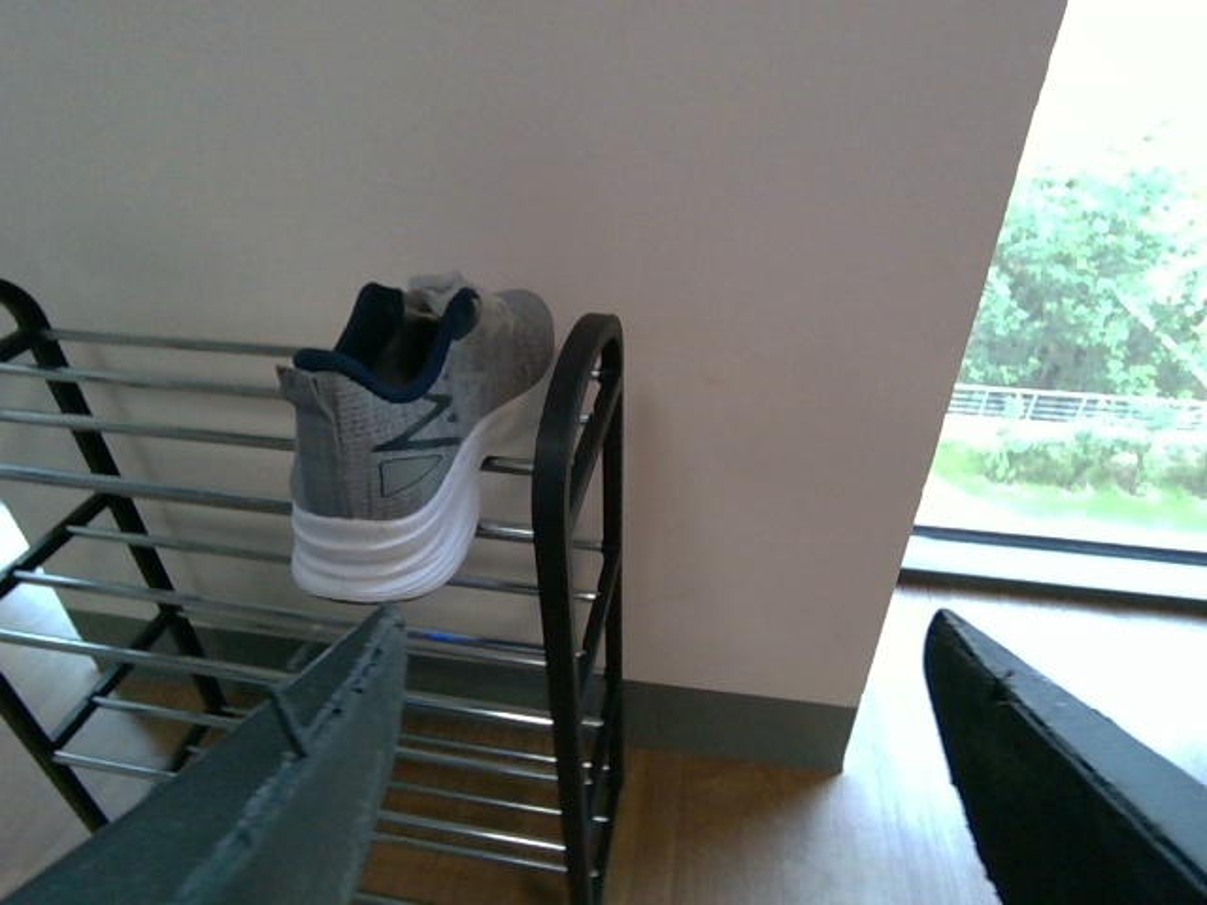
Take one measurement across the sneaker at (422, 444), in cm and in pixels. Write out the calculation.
True size ~ 15.6 cm
Edges: (411, 284), (432, 589)
Size in pixels = sqrt((432 - 411)**2 + (589 - 284)**2) = 306 px
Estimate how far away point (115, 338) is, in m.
0.58
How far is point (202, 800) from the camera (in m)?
0.06
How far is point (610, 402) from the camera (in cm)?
48.3
